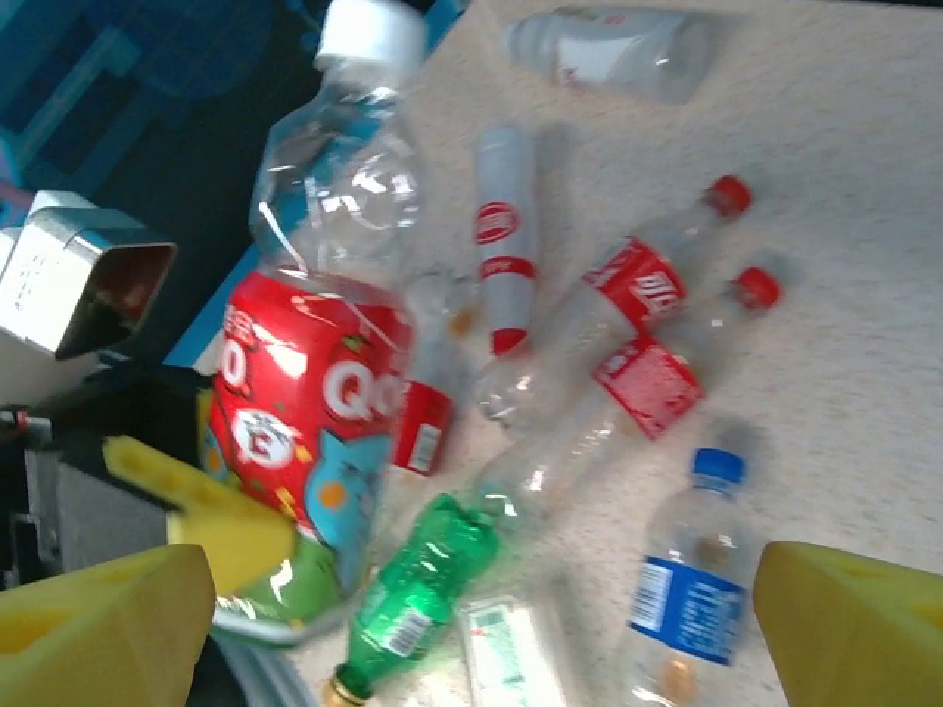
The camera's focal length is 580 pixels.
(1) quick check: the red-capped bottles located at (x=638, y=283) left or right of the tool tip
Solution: right
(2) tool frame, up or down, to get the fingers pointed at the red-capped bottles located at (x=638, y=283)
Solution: down
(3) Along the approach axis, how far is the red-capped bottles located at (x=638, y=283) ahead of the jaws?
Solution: 30.2 centimetres
